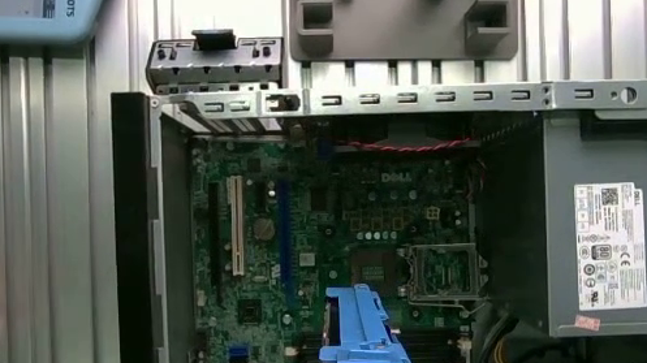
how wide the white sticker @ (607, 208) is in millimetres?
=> 42 mm
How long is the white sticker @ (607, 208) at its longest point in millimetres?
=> 77 mm
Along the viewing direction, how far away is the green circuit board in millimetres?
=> 454 mm
